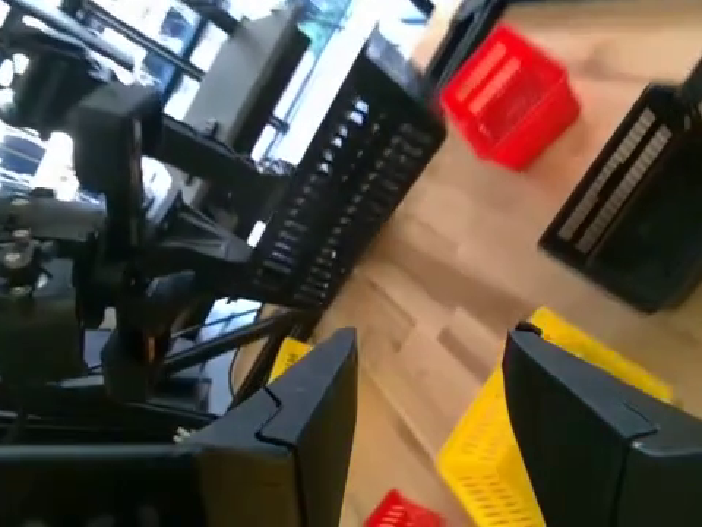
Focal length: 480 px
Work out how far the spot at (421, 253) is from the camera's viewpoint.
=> 0.572 metres.
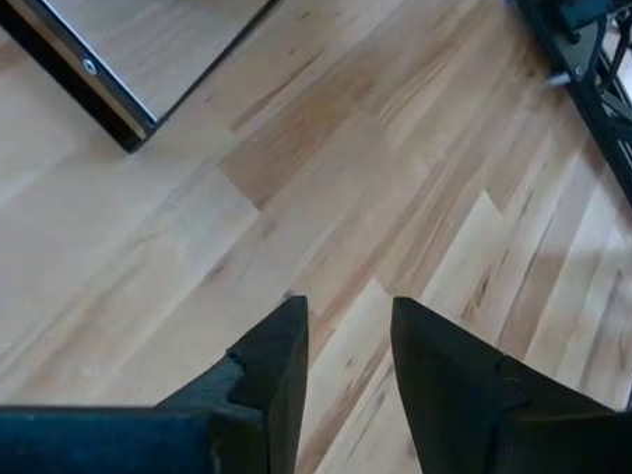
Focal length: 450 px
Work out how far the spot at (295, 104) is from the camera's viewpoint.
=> 0.297 metres.
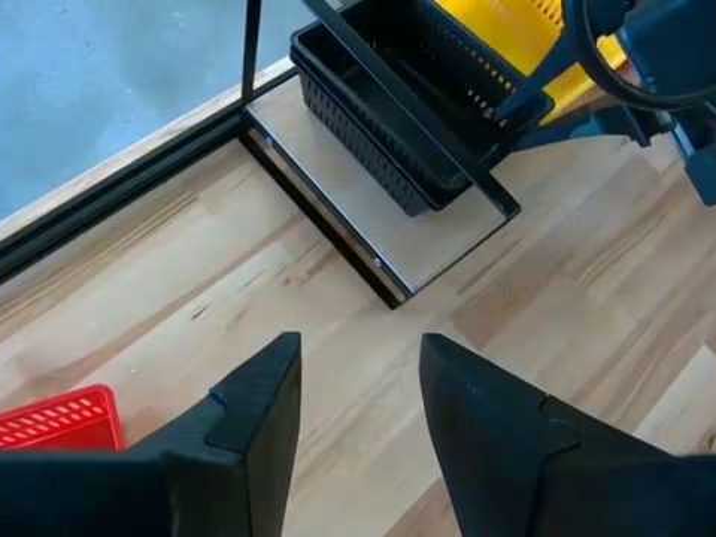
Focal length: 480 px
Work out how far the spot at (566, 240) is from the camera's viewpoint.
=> 0.459 metres.
